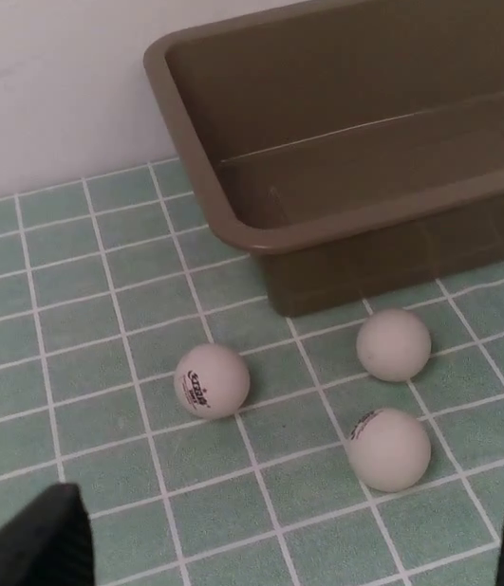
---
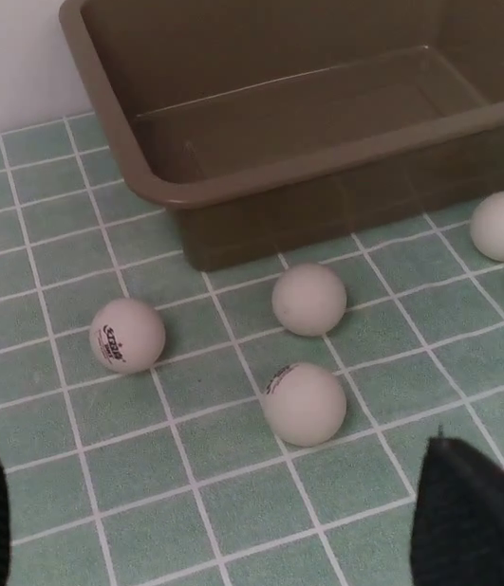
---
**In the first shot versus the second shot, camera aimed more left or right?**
left

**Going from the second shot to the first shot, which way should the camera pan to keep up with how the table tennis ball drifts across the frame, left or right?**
right

